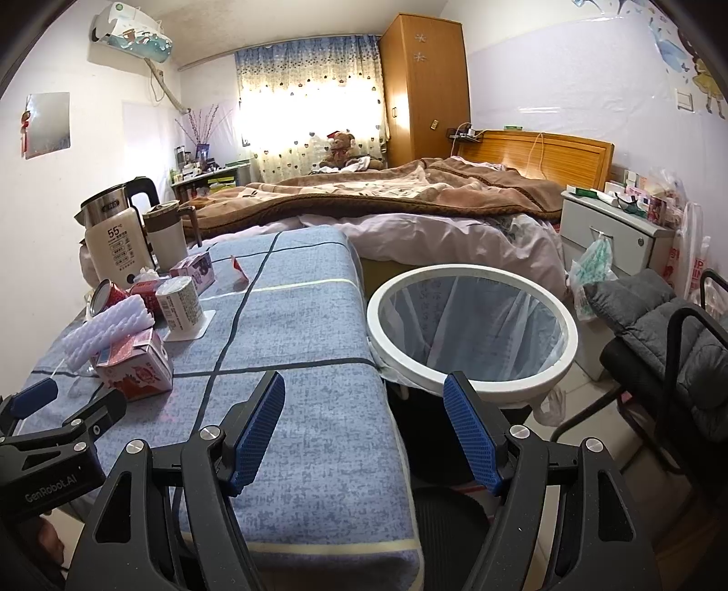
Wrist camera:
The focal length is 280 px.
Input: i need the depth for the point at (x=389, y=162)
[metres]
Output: 2.585 m.
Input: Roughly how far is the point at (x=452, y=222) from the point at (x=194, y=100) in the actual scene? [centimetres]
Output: 299.3 cm.
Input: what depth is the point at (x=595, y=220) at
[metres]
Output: 0.617 m.
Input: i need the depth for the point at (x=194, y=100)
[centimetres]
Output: 191.5 cm.
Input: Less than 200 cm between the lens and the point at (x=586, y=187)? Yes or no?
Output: Yes.
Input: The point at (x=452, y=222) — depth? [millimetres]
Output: 759 mm.
